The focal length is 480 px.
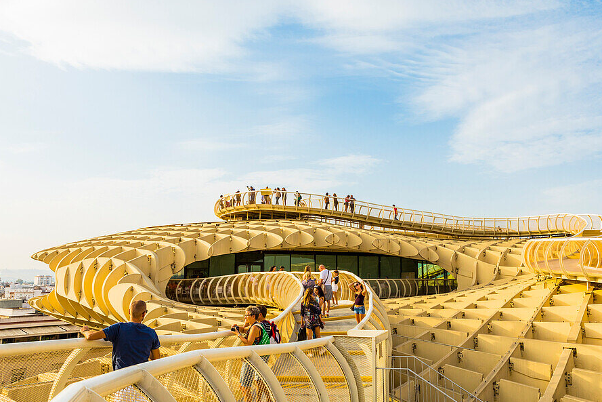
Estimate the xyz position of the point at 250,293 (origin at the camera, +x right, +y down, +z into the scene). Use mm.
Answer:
(-2242, 4111, 21629)

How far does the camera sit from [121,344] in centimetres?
499

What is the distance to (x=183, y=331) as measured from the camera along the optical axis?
1410 centimetres

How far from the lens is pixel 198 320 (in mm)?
14819

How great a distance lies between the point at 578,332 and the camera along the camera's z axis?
42.1 ft

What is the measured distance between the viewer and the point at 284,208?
36.2m

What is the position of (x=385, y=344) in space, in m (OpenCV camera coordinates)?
(1.42, 2.41, 8.01)

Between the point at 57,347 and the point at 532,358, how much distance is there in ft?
40.3

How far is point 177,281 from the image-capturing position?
28.1 metres

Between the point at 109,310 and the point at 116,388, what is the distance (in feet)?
72.6

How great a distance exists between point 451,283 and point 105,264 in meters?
20.8

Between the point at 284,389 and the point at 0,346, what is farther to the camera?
the point at 284,389

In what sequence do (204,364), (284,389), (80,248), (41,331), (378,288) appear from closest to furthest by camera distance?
1. (204,364)
2. (284,389)
3. (378,288)
4. (80,248)
5. (41,331)

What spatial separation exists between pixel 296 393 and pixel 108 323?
964 inches

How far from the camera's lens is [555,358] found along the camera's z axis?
12514 mm

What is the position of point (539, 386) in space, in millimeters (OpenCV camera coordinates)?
(5971, 4654, 11789)

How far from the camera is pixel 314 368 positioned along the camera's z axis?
18.6 feet

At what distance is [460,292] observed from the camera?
23.4 m

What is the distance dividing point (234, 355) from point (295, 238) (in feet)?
81.0

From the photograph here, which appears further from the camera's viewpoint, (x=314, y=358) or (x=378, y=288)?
(x=378, y=288)

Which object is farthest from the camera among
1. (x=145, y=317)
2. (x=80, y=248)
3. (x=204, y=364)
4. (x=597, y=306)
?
(x=80, y=248)

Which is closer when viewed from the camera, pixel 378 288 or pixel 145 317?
pixel 145 317

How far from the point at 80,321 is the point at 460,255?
86.1ft
